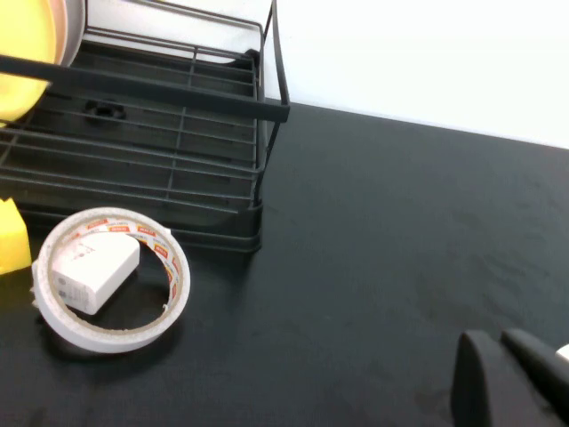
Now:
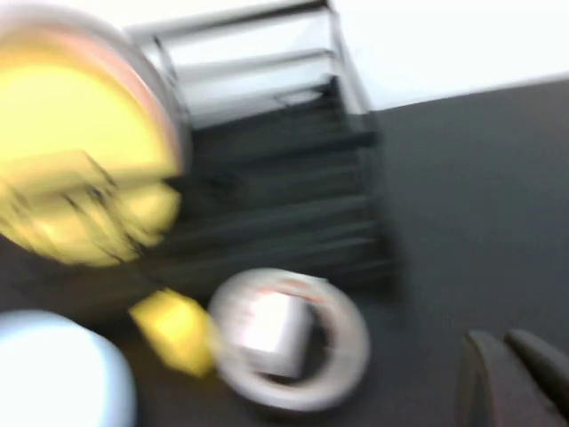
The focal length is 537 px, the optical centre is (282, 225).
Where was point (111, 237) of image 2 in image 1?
out of view
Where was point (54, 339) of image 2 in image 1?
out of view
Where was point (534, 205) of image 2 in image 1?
[389, 233]
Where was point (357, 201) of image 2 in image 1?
[235, 175]
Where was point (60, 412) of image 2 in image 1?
out of view
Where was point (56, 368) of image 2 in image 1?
out of view
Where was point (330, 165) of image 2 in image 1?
[218, 132]
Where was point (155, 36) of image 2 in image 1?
out of view
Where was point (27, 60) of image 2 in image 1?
out of view
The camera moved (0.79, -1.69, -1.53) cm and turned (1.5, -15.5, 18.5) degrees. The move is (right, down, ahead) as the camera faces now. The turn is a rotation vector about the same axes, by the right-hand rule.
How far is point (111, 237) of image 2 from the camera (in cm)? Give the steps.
Same point in image 1: out of view, so can't triangulate
Estimated depth ≈ 51.4 cm
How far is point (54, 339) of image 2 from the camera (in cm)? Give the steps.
Same point in image 1: out of view, so can't triangulate
Estimated depth ≈ 45.9 cm
